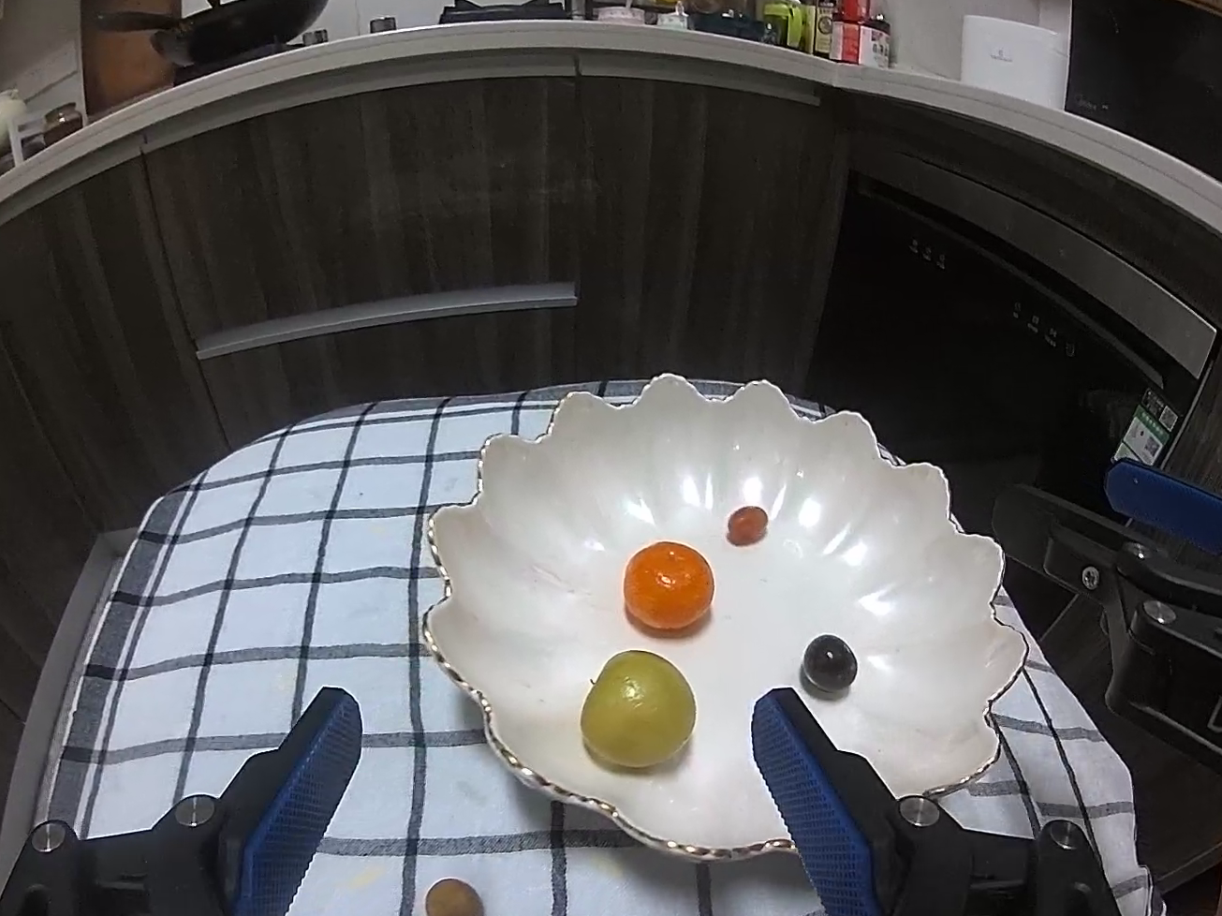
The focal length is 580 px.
Looking at the orange mandarin, how wide is it?
A: 45 millimetres
B: 11 millimetres
C: 91 millimetres
D: 22 millimetres
A
Which is farther from the spot the photo was taken from, the brown fruit seen at (x=453, y=907) or the orange mandarin?
A: the brown fruit
B: the orange mandarin
B
Camera-to-small red fruit seen at (x=747, y=525) range?
A: 324 millimetres
B: 480 millimetres
A
Say which is nearer to the lens: the dark grape or the checked cloth.
A: the dark grape
B: the checked cloth
A
Identify whichever of the white scalloped bowl and the green fruit seen at (x=638, y=710) lies farther from the camera.
A: the green fruit
B: the white scalloped bowl
B
